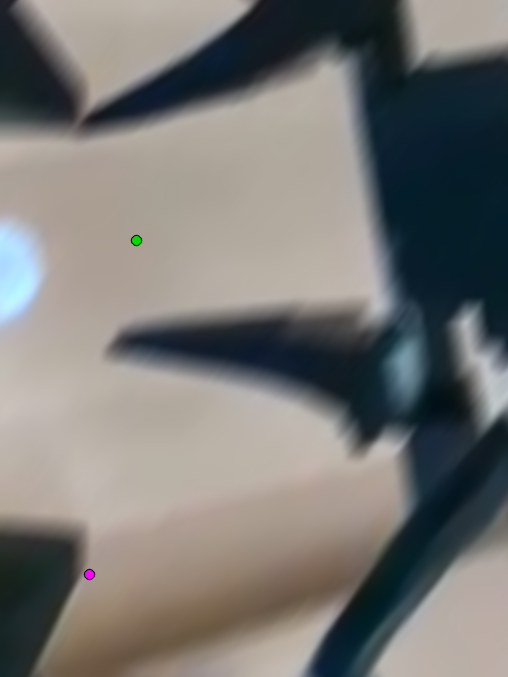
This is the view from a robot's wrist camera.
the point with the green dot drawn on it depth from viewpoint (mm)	414
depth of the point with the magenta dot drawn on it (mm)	411
